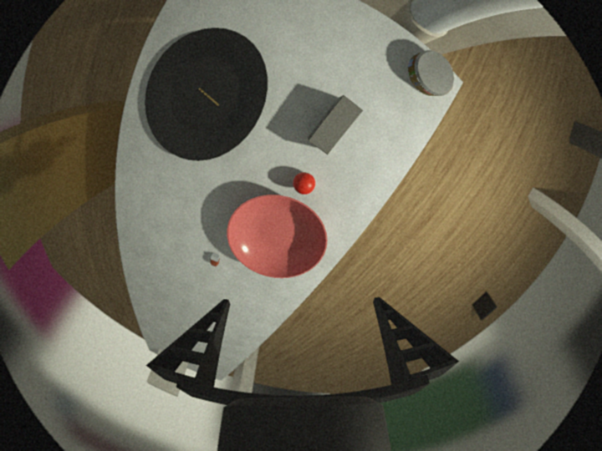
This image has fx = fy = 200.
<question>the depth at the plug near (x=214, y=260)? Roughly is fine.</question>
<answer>0.45 meters.</answer>
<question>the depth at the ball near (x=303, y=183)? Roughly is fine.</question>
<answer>0.33 meters.</answer>
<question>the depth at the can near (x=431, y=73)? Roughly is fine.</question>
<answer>0.22 meters.</answer>
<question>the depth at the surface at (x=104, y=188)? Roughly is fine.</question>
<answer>0.94 meters.</answer>
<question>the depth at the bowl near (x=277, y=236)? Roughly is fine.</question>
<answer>0.43 meters.</answer>
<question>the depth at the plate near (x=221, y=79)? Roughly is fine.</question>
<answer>0.26 meters.</answer>
